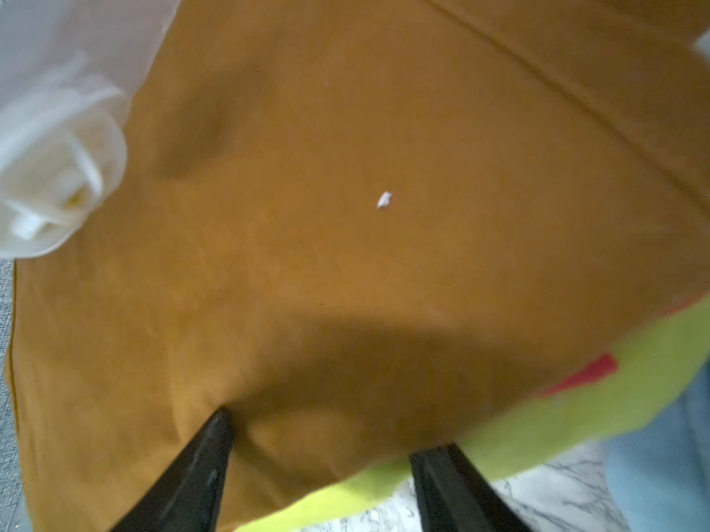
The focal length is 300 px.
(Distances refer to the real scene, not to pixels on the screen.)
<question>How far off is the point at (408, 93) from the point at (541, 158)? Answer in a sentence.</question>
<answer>The point at (408, 93) lies at a distance from the point at (541, 158) of about 38 millimetres.</answer>
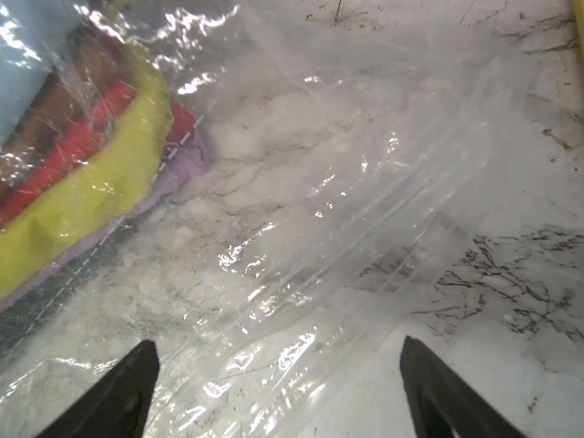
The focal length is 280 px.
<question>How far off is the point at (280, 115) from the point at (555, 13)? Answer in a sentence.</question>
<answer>The point at (280, 115) lies at a distance from the point at (555, 13) of about 212 millimetres.</answer>
